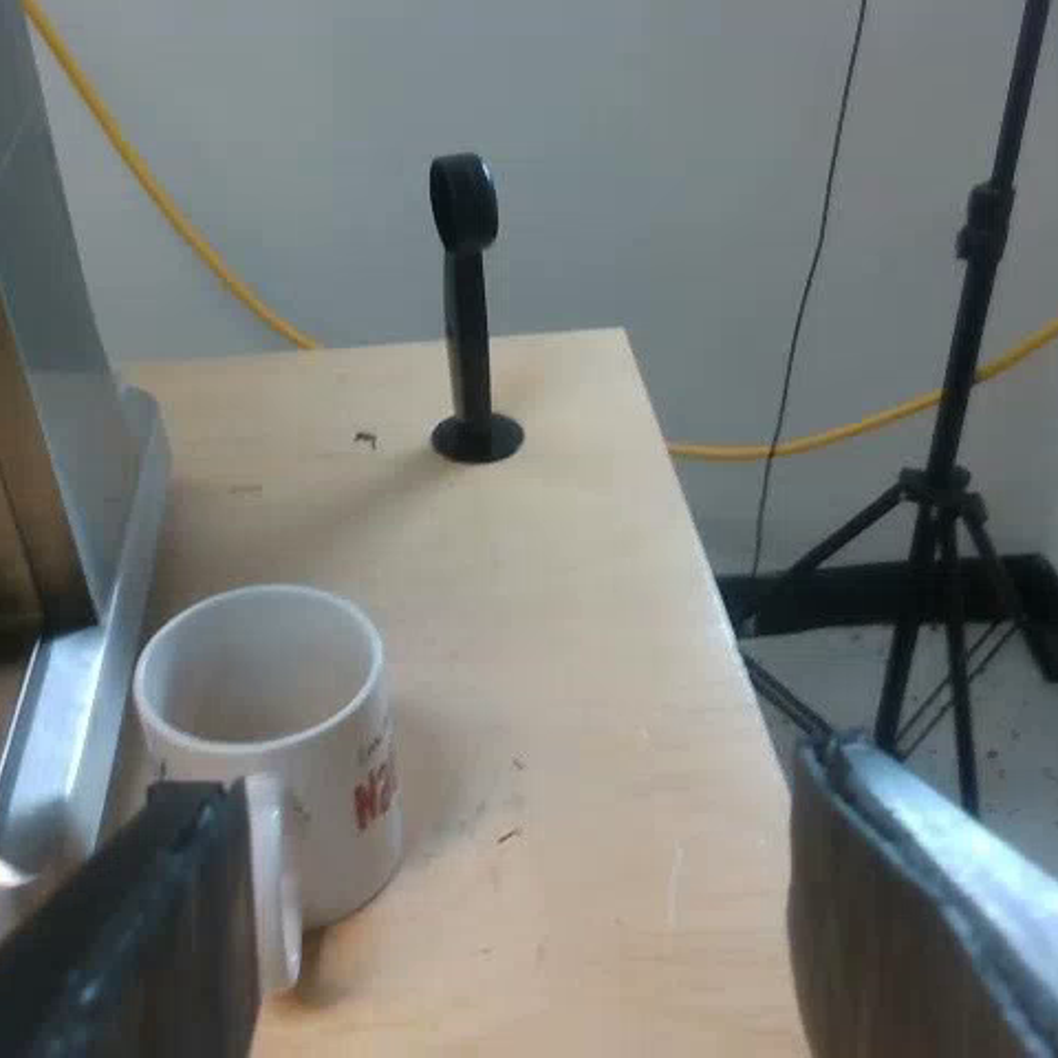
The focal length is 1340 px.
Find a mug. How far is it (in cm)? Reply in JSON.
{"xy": [265, 708], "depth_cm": 50.3}
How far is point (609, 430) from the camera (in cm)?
73.2
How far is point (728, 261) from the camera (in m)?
1.42
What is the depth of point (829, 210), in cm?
139.4
